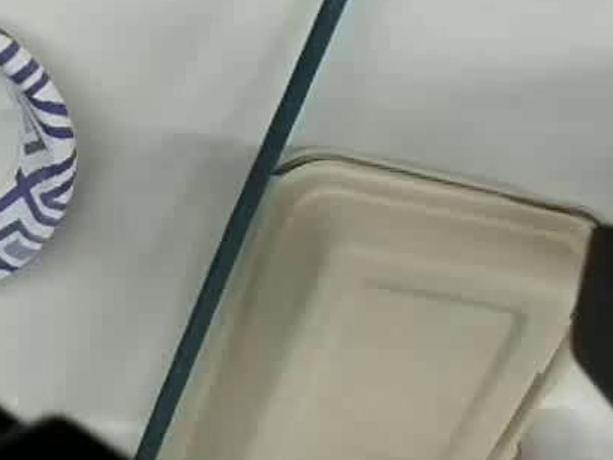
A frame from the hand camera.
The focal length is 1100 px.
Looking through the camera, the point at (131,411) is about 60 cm away.
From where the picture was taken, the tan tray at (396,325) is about 48 cm away.
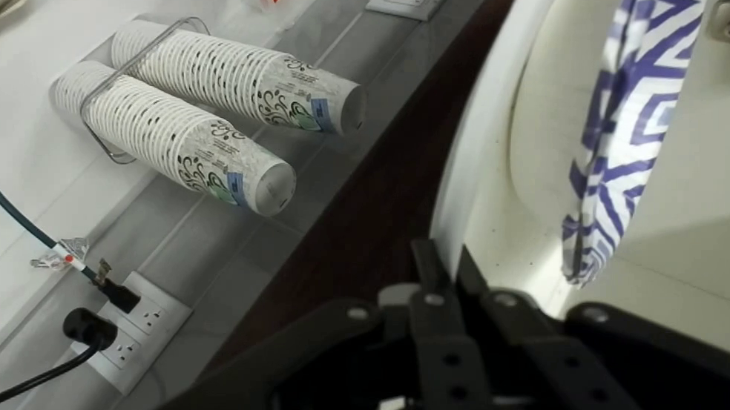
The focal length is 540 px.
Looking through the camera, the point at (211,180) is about 57 cm away.
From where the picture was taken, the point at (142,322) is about 63 cm away.
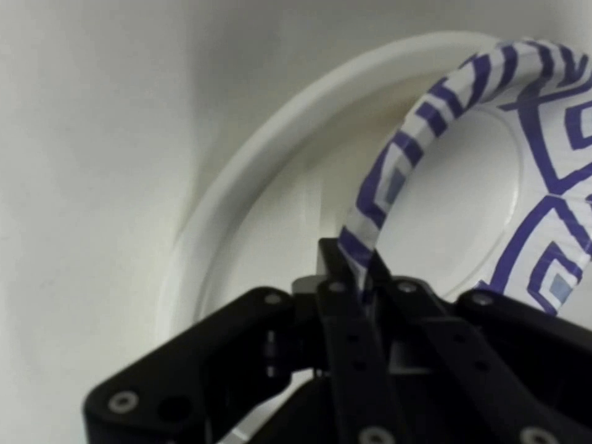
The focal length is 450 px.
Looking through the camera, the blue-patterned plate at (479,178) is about 21 cm away.
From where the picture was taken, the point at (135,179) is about 14 cm away.
